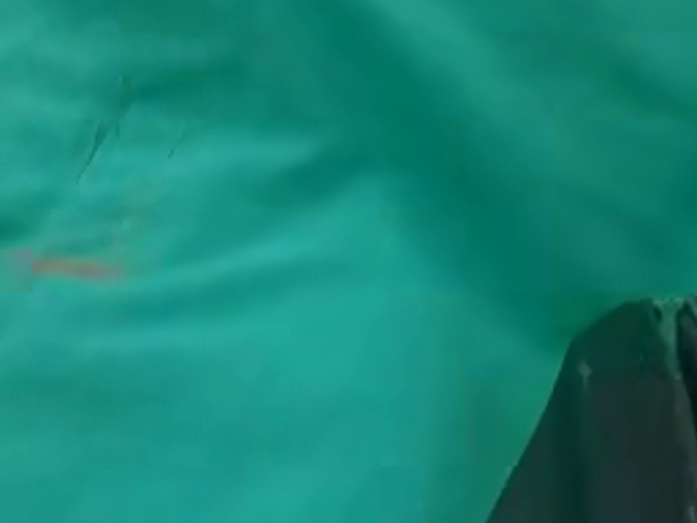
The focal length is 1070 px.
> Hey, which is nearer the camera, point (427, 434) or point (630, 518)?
point (630, 518)
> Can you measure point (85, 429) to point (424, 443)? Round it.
3cm
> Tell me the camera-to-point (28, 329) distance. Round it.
10cm
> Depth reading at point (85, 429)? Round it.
9cm
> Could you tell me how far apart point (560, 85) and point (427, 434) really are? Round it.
4cm
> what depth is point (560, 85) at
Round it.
10cm
